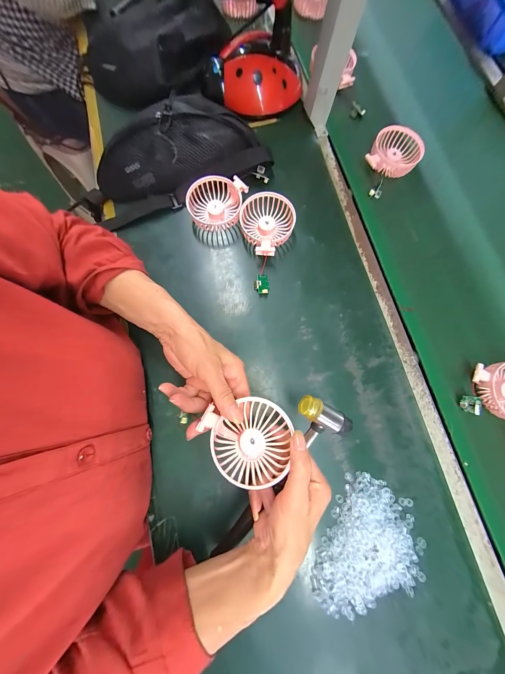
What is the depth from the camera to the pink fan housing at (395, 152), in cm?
41.9
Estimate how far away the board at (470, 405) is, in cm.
33.6
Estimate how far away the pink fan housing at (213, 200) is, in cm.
38.3
